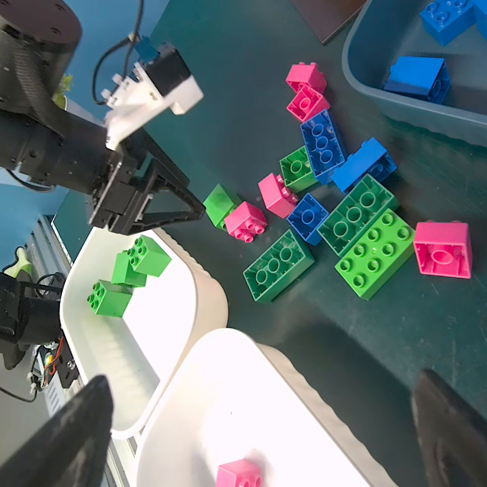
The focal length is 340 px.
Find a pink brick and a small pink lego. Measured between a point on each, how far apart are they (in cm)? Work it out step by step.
Pink brick: at (280, 201), depth ≈ 32.6 cm
Small pink lego: at (443, 244), depth ≈ 23.0 cm
Difference across the image ≈ 10.8 cm
Depth difference = 32.6 - 23.0 = 9.6 cm
Distance = sqrt(difference across the image^2 + depth difference^2) = sqrt(10.8^2 + 9.6^2) = 14.4 cm
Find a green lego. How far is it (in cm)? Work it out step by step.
Pixel: (384, 249)
Opposite edges: (349, 283), (407, 223)
Span in pixels = sqrt((407 - 349)^2 + (283 - 223)^2) = 83 px
Physical span ≈ 6.1 cm
Distance from the camera = focal length * physical span / span in pixels = 340 * 6.1 / 83 = 25.0 cm
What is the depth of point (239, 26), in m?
0.516
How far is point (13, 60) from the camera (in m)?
0.205
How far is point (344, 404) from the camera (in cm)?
26.0
